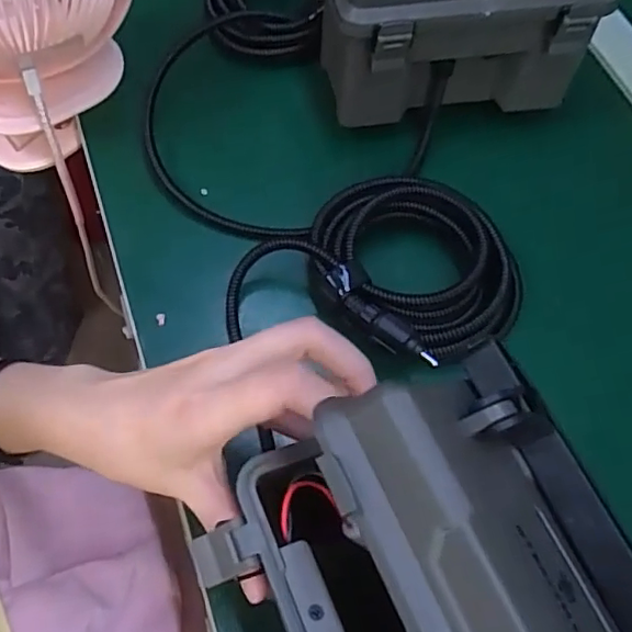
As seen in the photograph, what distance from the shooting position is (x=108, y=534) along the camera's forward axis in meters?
0.446

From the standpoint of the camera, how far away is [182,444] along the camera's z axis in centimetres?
25.9

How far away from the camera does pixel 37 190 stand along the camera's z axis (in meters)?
0.812

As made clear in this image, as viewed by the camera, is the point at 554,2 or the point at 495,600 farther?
the point at 554,2

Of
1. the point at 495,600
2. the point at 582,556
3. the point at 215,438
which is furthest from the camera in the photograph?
the point at 215,438

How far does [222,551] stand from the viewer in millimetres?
259

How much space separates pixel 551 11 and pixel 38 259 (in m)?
0.723

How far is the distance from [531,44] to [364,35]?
0.111 metres

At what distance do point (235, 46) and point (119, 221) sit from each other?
0.159 meters

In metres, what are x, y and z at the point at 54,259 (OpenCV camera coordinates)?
(-0.381, -0.082, 0.877)

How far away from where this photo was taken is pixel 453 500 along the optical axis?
7.85 inches

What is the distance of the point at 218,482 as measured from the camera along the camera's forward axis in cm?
28.4

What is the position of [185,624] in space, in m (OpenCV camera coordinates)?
(-0.099, 0.233, 0.466)

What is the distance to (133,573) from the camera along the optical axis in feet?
1.396

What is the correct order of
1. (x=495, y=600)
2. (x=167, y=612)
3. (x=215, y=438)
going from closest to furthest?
(x=495, y=600) < (x=215, y=438) < (x=167, y=612)

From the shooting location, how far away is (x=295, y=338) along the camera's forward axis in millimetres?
268

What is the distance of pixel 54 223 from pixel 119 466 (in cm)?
65.5

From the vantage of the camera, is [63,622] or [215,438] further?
[63,622]

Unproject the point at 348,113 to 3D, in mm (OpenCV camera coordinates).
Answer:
(20, -140, 444)

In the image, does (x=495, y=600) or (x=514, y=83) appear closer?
(x=495, y=600)

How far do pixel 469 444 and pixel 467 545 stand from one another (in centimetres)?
4.5

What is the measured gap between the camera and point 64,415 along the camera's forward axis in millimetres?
286

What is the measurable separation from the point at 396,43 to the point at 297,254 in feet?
0.459
